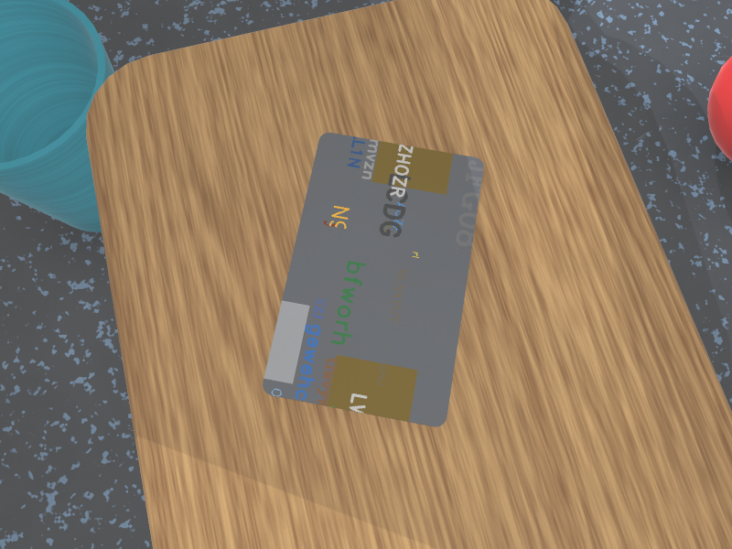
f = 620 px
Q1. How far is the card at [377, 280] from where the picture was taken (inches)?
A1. 7.4in.

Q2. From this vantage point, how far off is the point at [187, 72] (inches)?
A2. 8.2in.

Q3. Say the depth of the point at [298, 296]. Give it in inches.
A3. 7.3in.

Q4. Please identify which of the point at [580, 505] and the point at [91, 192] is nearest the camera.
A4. The point at [580, 505].

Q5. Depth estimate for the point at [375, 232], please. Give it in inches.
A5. 7.6in.

